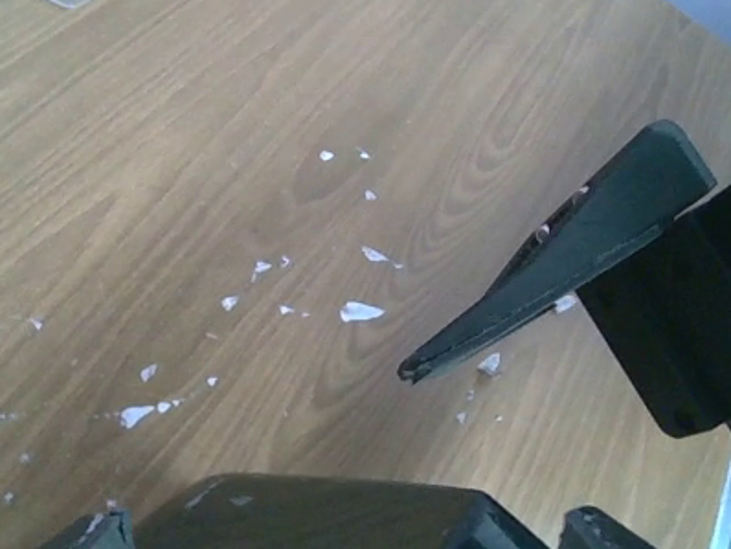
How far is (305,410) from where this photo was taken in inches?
12.31

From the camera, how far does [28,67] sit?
1.126 ft

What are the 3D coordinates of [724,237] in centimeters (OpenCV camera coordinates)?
(9.0, -0.9, 18.3)

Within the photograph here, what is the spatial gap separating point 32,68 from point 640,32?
43.3 centimetres

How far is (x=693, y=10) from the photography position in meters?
0.64

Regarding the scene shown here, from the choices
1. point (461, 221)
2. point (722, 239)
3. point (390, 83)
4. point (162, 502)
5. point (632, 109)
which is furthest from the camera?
point (632, 109)

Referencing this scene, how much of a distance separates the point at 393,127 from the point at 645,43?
25.4 centimetres

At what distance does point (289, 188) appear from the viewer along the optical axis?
366 millimetres

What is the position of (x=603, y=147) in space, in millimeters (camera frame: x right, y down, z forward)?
(153, -82, 474)

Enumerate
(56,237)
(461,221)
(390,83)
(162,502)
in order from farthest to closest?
(390,83) > (461,221) > (56,237) > (162,502)

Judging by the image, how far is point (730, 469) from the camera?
0.39 m

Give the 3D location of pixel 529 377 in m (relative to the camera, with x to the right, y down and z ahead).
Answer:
(0.082, 0.052, 0.366)

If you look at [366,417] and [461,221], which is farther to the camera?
[461,221]

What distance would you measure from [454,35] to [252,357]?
0.882 ft

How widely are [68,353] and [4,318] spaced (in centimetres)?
2.9

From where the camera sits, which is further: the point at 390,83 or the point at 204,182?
the point at 390,83

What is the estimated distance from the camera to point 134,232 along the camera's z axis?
1.058 feet

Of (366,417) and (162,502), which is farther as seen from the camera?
(366,417)

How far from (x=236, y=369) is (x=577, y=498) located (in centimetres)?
17.3

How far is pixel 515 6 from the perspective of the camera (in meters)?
0.51

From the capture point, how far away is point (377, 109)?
414mm

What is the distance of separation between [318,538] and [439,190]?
0.954 ft

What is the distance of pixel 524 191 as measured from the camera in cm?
42.7
